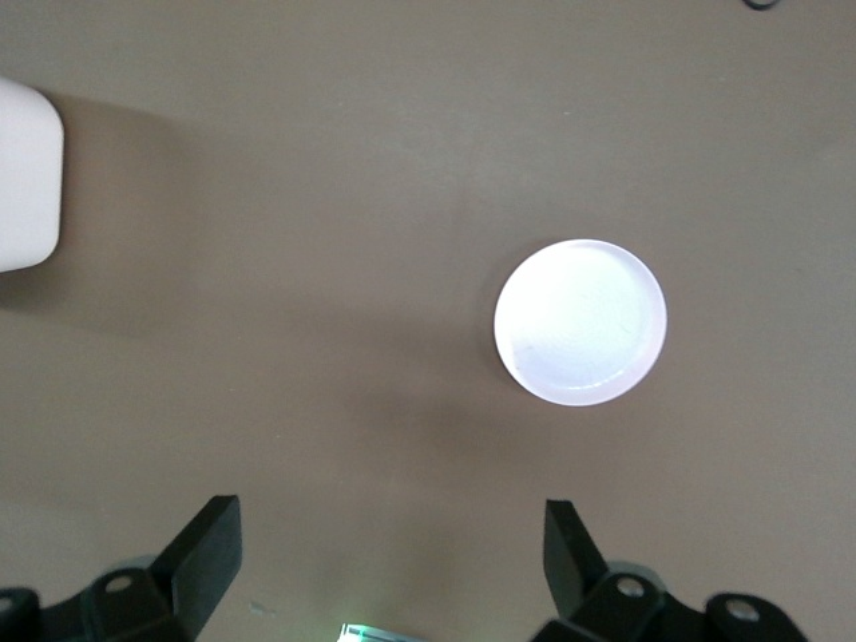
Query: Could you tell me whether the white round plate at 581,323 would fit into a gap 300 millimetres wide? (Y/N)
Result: Y
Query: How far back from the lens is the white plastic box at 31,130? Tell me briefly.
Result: It's roughly 502 millimetres from the lens.
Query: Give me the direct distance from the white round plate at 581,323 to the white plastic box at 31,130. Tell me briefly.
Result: Just about 595 millimetres.
